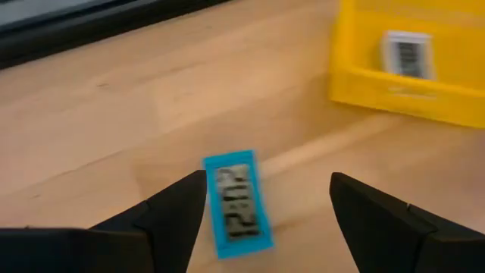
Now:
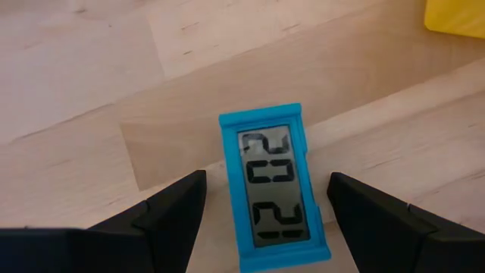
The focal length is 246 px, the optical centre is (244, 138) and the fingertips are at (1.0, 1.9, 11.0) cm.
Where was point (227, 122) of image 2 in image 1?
[208, 162]
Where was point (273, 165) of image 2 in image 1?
[238, 189]
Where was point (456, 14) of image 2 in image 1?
[350, 91]
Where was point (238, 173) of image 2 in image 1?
[214, 194]
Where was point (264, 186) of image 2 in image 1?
[232, 203]
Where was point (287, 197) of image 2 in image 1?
[247, 209]
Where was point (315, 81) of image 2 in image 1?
[264, 134]
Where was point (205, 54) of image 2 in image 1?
[191, 116]
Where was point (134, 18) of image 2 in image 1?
[141, 91]
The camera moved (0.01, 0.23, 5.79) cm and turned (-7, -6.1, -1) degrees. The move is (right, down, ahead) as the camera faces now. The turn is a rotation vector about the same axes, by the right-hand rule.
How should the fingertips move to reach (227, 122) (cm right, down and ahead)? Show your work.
Match in image 1: (208, 162)
Lens distortion: small
Corrected for the turn = (208, 162) rotated by (7, 6.1, 1) degrees = (234, 131)
Disparity in y = 131 - 122 = 9 px, too small to triangulate
Depth ≈ 9.3 cm
Right of the camera = (x - centre x) · depth / focal length = (227 - 244) · 9.3 / 246 = -0.6 cm
Down from the camera = (y - centre y) · depth / focal length = (122 - 138) · 9.3 / 246 = -0.6 cm
Offset = (right, down, depth) - fingertips = (-0.6, -0.6, 9.3) - (1.0, 1.9, 11.0) = (-1.6, -2.5, -1.7) cm
Between the fingers? no
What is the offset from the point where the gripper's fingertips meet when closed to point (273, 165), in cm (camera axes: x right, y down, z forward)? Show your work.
Match in image 1: (238, 189)
Lens distortion: small
Corrected for the turn = (238, 189) rotated by (7, 6.1, 1) degrees = (264, 158)
Disparity in x = 264 - 273 = -9 px, too small to triangulate
Depth ≈ 9.2 cm
Right of the camera = (x - centre x) · depth / focal length = (273 - 244) · 9.2 / 246 = 1.1 cm
Down from the camera = (y - centre y) · depth / focal length = (165 - 138) · 9.2 / 246 = 1.0 cm
Offset = (right, down, depth) - fingertips = (1.1, 1.0, 9.2) - (1.0, 1.9, 11.0) = (0.1, -0.9, -1.8) cm
Between the fingers? maybe
